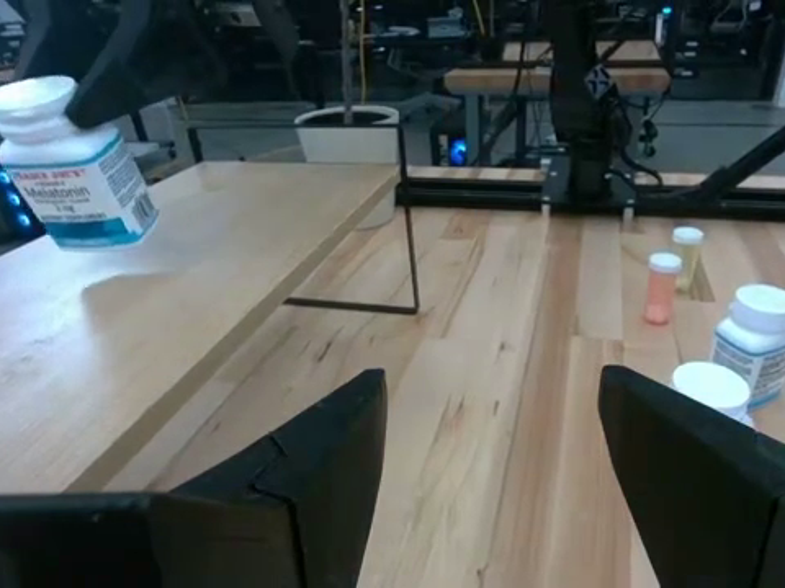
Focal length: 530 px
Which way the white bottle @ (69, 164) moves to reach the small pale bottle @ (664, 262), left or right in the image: right.
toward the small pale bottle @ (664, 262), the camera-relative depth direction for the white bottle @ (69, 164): farther
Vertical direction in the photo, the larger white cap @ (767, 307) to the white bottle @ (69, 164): up.
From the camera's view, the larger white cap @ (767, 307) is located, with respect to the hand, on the right.
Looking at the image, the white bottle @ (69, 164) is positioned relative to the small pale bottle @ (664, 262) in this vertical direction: up.
